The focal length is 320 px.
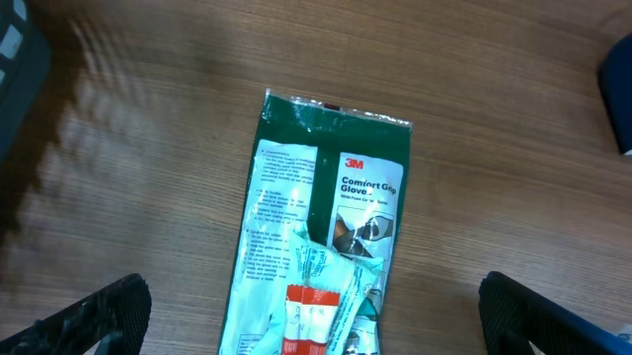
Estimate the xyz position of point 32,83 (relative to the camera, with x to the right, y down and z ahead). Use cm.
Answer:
(-23.1, -7.7, 25.7)

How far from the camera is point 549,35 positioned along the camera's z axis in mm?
348

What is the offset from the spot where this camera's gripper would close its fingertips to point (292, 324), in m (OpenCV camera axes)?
(-0.015, 0.058, 0.103)

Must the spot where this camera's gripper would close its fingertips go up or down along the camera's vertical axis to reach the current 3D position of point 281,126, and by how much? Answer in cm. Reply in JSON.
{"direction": "up", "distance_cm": 7.9}

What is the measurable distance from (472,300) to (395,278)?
2.96 inches

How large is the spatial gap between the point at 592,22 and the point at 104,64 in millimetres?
508

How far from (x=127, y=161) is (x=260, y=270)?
143 mm

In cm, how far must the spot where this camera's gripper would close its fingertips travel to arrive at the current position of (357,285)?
13.8

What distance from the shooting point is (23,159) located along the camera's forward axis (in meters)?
0.253

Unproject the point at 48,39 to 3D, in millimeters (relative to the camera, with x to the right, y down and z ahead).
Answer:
(-230, -119, 272)

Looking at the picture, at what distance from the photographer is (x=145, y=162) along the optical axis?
266 millimetres

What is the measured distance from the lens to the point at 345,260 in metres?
0.227

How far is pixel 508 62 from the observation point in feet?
1.098

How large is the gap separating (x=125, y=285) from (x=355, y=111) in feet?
0.810

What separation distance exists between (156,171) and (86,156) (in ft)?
0.186

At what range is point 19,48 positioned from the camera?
234 millimetres

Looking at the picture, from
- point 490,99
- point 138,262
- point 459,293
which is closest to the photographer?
point 138,262

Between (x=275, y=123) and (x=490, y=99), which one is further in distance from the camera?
(x=490, y=99)

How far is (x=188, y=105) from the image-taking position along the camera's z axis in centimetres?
27.9

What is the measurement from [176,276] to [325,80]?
0.214 metres

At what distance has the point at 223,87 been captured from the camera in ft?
0.939

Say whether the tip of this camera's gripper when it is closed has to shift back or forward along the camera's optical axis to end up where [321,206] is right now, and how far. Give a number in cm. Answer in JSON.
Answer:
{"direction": "forward", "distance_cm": 17.1}

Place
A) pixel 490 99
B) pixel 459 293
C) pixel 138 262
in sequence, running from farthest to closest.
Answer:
pixel 490 99 > pixel 459 293 > pixel 138 262

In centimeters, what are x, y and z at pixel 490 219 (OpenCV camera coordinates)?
(16.3, 3.9, 30.2)

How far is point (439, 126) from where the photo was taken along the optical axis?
0.311 m

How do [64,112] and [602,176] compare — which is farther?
[602,176]

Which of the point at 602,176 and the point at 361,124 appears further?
the point at 602,176
